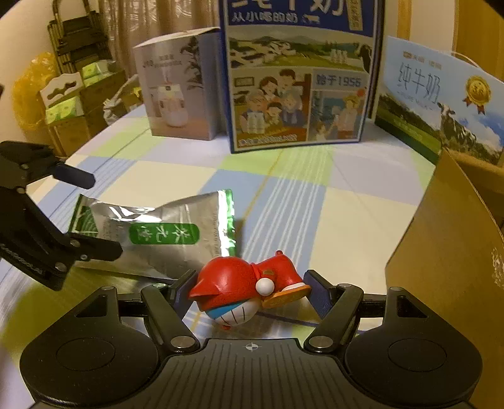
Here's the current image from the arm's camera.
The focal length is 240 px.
Operator: what's the real distance the cardboard box seen at 447,259 to the silver foil pouch seen at 167,240
Robot: 201 mm
Operator: what length is the red cartoon figurine
Robot: 57 mm
Operator: What would you say the width of the red cartoon figurine is?
Robot: 32 mm
